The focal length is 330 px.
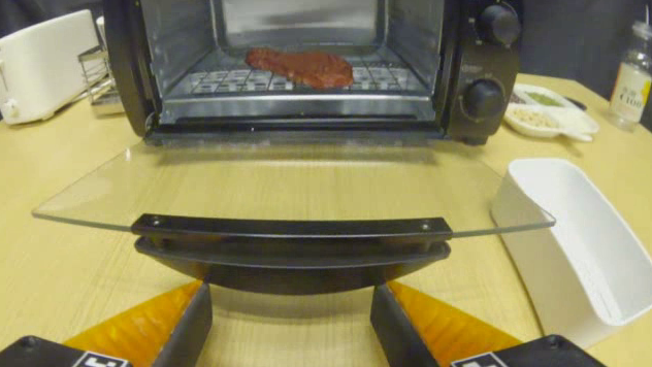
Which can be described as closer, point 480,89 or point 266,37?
point 480,89

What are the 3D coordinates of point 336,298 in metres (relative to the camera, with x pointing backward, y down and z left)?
(-0.172, 0.072, -0.007)

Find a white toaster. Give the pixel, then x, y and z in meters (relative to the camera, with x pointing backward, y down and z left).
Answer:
[39,65], at (-0.310, -0.185, 0.407)

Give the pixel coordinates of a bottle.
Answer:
(631, 76)

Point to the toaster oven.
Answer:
(313,44)

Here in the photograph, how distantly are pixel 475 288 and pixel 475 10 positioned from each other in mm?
225

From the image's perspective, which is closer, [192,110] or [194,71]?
[192,110]

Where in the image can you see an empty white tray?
(581, 245)

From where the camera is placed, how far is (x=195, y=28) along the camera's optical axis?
325 mm

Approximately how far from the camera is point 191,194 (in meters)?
0.24

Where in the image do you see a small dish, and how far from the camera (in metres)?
(550,113), 0.353 metres

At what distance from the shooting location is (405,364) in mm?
98

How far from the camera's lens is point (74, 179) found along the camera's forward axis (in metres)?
0.25

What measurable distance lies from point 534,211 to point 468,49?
15.2cm

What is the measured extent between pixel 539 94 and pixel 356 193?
38.1cm

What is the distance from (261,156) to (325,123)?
65mm

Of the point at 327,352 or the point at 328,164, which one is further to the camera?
the point at 328,164

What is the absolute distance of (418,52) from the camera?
0.29 m

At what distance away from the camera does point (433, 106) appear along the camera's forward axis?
0.909 feet

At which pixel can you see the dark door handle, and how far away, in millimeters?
[292,245], 110 millimeters

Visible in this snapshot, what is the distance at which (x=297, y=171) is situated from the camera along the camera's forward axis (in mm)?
269

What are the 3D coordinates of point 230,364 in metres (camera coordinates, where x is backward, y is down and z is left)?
(-0.135, 0.103, 0.043)

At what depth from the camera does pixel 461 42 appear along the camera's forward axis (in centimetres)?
22.5
